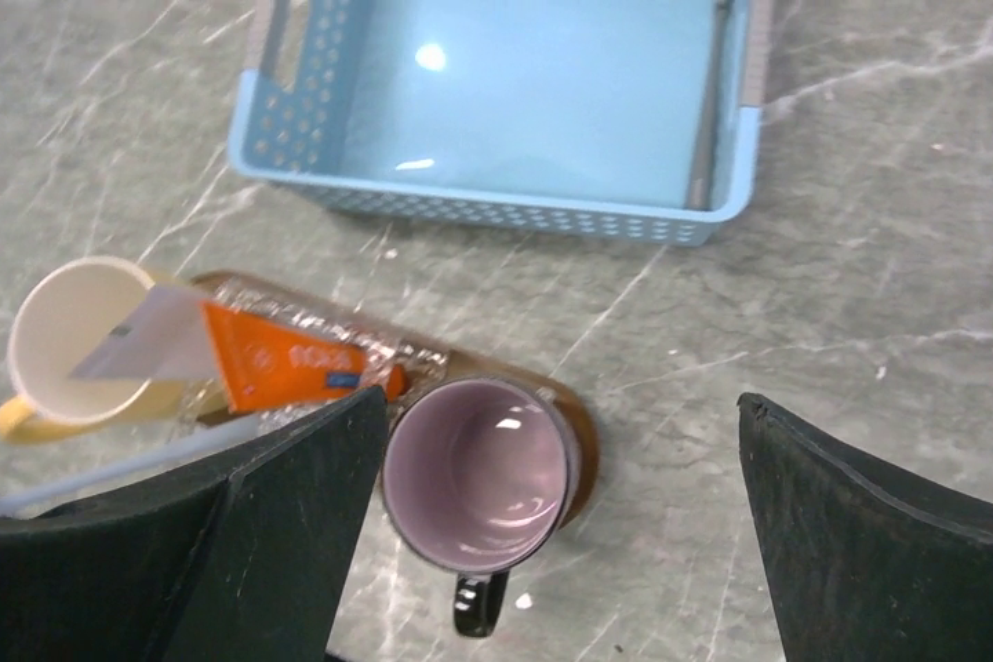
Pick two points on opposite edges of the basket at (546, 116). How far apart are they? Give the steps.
Actual size ≈ 29.8 cm
Edge pixels: (232, 122), (760, 122)
Size in the image = 760 - 232 = 528 px
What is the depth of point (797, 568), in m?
0.107
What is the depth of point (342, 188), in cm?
33.8
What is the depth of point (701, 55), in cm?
40.8
